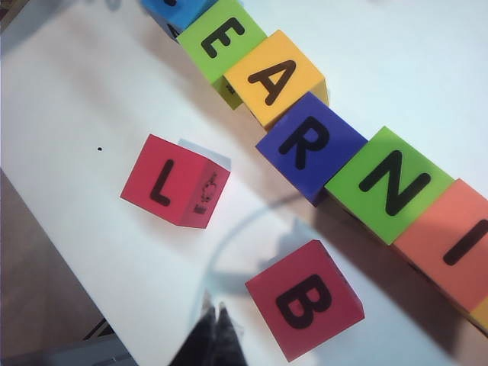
<question>If this photo were flipped left to right, would the blue block at x=310, y=142 appear to the right or left of the green block at x=386, y=213? Return JSON.</question>
<answer>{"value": "right"}</answer>
<question>In pixel coordinates where y counts downward from the top row, which of the green block at x=386, y=213 or the blue block at x=310, y=142 has the smaller y value? Return JSON.</question>
<answer>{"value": "the blue block"}</answer>
<question>Measured horizontally, which is nearer the left border of the photo: the orange block at x=444, y=243 or the blue block at x=310, y=142? Return JSON.</question>
<answer>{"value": "the blue block"}</answer>
<question>Suppose the picture is drawn on a screen starting at its top row. Which shows up first, the blue block at x=310, y=142 or the green block at x=386, y=213? Return JSON.</question>
<answer>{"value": "the blue block"}</answer>
